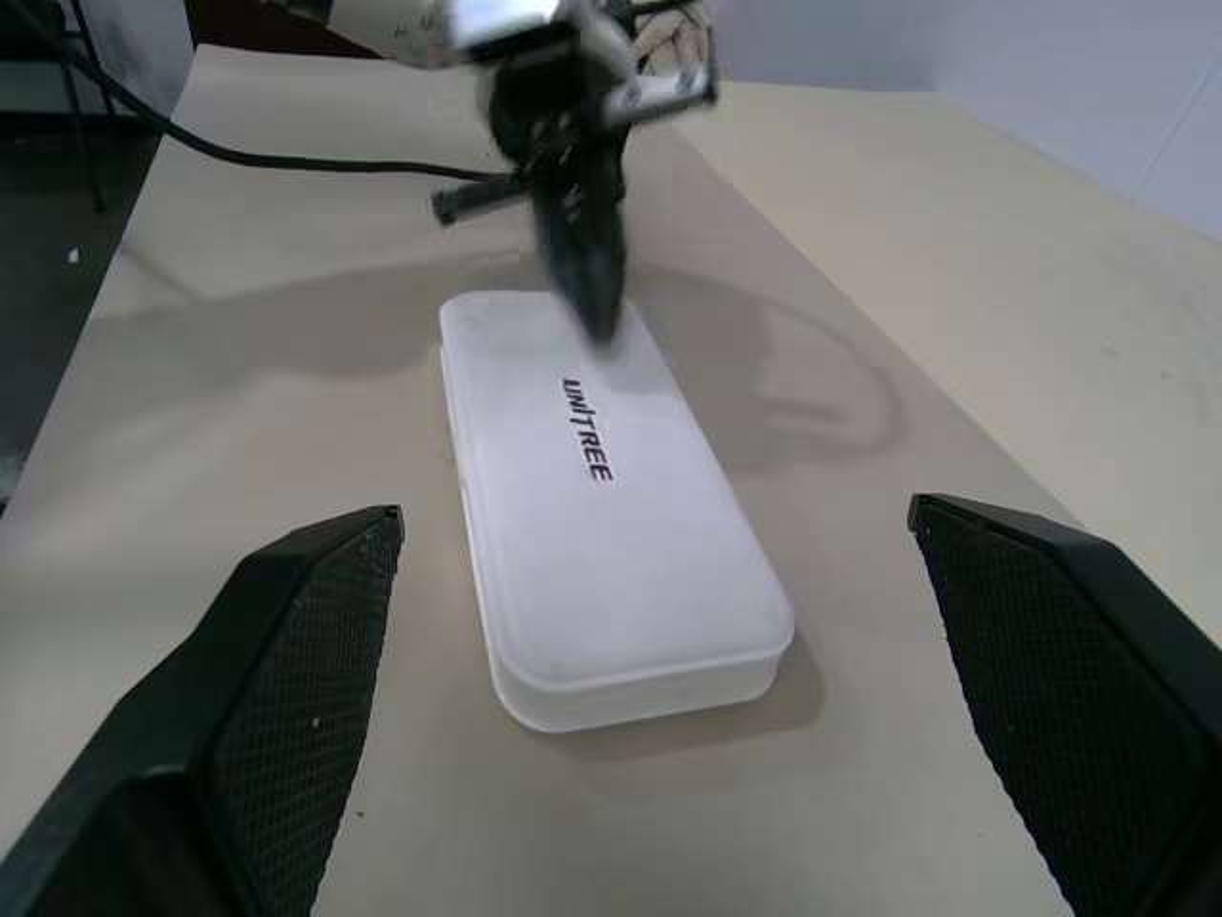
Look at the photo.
how wide would u say the case is
Round it. It may not be in the frame, in which case answer "N/A".
=> About 8 centimeters.
